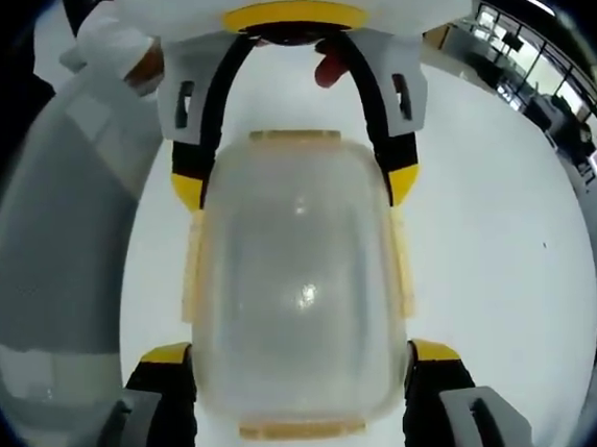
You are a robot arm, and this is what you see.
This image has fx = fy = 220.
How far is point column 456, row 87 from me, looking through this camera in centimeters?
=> 36.4 cm
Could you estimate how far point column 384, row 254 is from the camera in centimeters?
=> 13.4 cm
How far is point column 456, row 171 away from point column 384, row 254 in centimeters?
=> 20.3 cm
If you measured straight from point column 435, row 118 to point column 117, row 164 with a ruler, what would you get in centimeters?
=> 48.2 cm
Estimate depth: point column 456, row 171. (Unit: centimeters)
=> 23.2 cm
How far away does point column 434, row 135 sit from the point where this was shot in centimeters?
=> 25.8 cm
